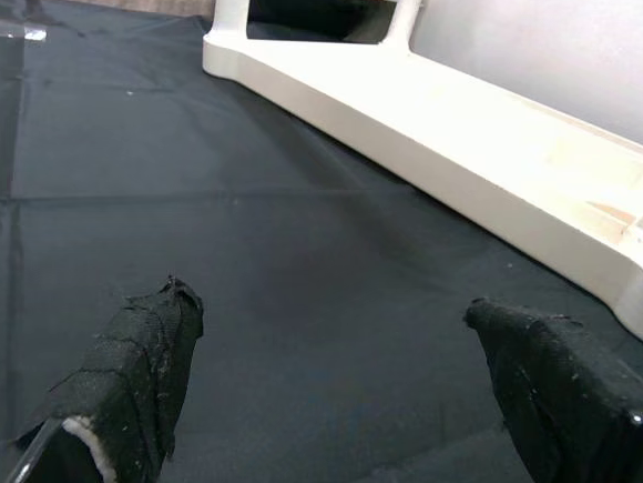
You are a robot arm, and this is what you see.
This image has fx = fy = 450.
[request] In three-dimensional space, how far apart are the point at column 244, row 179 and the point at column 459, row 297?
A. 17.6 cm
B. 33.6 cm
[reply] A
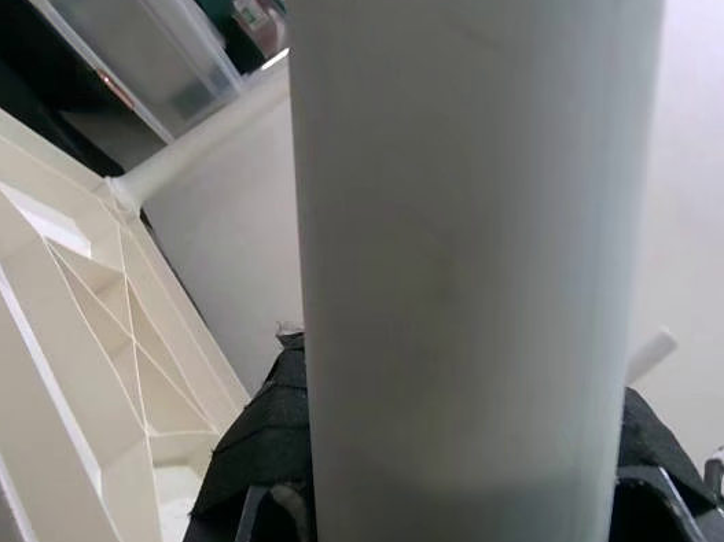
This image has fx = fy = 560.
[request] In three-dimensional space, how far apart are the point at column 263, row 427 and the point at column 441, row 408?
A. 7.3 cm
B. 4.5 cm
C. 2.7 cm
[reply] C
